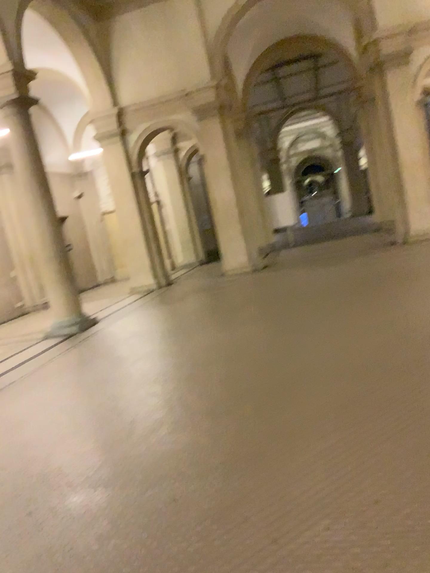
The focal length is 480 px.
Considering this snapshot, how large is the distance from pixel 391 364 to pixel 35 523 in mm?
2852

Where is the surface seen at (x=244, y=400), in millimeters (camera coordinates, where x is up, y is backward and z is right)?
(-974, -3852, 244)

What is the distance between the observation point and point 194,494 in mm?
2645

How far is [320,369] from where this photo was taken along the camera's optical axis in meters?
4.19

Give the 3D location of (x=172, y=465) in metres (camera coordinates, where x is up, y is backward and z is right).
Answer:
(-1.18, -3.03, -0.26)

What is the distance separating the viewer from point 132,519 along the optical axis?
8.32 feet

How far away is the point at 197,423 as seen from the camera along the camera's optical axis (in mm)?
3607

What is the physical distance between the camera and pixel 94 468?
3.22m

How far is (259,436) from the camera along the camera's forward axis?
318 cm

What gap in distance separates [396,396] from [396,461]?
0.85 metres

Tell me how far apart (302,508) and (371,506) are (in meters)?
0.33

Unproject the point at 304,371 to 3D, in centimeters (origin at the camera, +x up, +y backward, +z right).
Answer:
(-81, -421, 80)

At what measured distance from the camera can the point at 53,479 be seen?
3.19 m

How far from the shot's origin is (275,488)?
100 inches

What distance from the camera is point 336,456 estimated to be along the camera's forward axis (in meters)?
2.74
